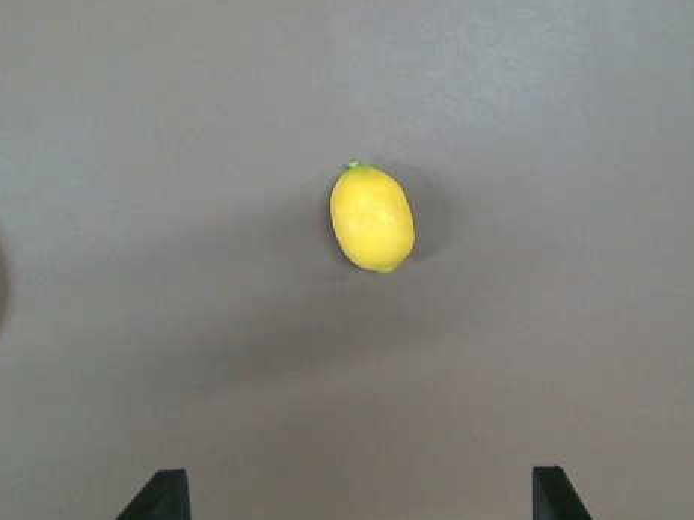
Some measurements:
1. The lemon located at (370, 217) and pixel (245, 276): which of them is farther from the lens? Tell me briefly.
Pixel (245, 276).
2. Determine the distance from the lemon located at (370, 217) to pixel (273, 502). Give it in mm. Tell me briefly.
About 314 mm.
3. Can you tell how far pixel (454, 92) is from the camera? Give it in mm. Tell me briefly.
Close to 473 mm.
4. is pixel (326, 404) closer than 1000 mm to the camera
Yes.
